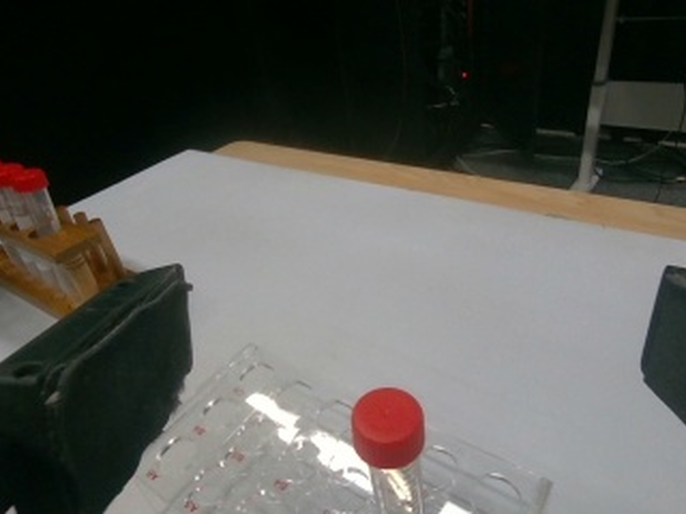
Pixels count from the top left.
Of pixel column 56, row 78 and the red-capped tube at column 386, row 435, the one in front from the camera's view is the red-capped tube at column 386, row 435.
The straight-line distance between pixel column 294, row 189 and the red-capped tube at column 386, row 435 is 18.2 in.
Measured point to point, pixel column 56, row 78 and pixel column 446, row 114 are 53.3 in apart.
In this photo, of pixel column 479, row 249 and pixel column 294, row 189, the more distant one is pixel column 294, row 189.
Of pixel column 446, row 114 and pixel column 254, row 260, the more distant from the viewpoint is pixel column 446, row 114.
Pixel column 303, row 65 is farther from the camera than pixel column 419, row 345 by 51.4 in.
